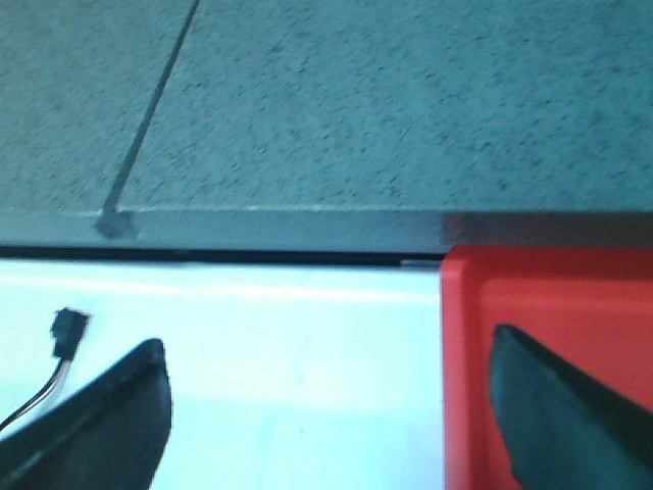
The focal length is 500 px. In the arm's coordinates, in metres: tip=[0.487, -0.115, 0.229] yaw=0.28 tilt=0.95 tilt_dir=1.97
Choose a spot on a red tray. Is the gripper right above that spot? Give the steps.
Red tray: at (582, 300)
Going straight down, the gripper lands at: (382, 462)
Offset right in the image ≈ 0.125 m
Offset up in the image ≈ 0.101 m
Image right, in the arm's axes = (cos(yaw), sin(yaw)) = (cos(0.28), sin(0.28)) = (0.961, 0.276)
Image up, in the arm's axes = (-sin(yaw), cos(yaw)) = (-0.276, 0.961)
Move = offset right × image right + offset up × image up = 0.125 × (0.961, 0.276) + 0.101 × (-0.276, 0.961) = (0.092, 0.132) m
New position = tip + move = (0.487, -0.115) + (0.092, 0.132) = (0.579, 0.017) m
Length of the move = √(0.092² + 0.132²) = 0.161 m
Lined up (within 0.02 m)? 0.161 ≥ 0.02, so no
